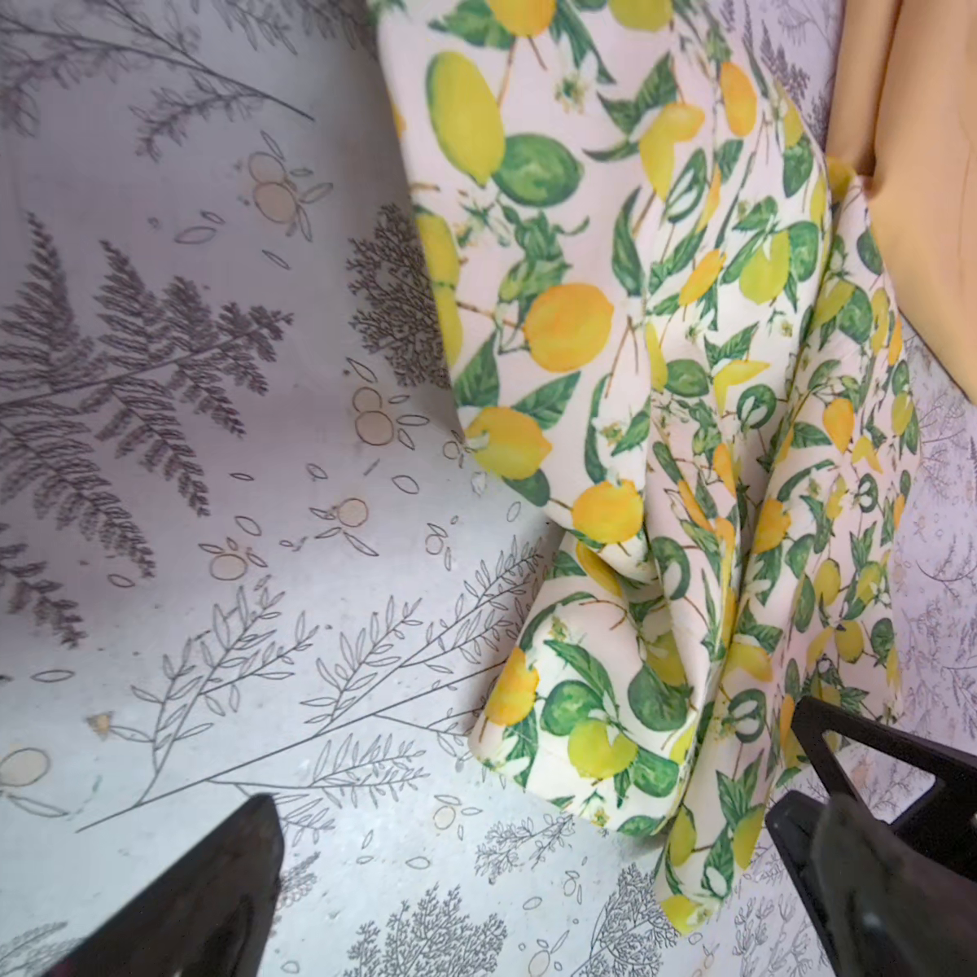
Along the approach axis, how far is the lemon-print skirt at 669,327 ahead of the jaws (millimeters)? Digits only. 147
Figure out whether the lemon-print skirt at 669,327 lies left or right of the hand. right
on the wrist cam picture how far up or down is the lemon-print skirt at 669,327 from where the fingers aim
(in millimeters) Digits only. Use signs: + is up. 51
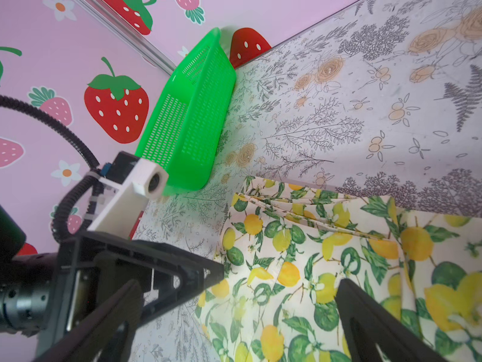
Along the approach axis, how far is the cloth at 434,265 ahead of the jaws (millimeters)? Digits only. 38
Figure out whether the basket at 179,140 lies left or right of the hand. left
